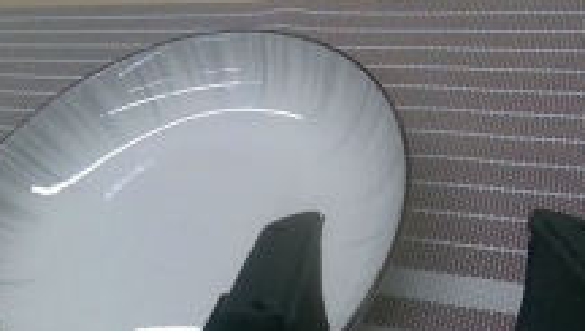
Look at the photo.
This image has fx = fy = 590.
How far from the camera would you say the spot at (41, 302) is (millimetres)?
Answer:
The estimated depth of the spot at (41, 302) from the camera is 237 mm.
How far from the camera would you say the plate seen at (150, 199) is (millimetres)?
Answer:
The estimated depth of the plate seen at (150, 199) from the camera is 258 mm.
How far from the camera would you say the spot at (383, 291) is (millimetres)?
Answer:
The estimated depth of the spot at (383, 291) from the camera is 200 mm.
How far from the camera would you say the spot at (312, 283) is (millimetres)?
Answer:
The estimated depth of the spot at (312, 283) from the camera is 87 mm.
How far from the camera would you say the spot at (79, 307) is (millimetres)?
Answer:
The estimated depth of the spot at (79, 307) from the camera is 233 mm.
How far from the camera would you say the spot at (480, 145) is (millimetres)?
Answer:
The estimated depth of the spot at (480, 145) from the camera is 227 mm.
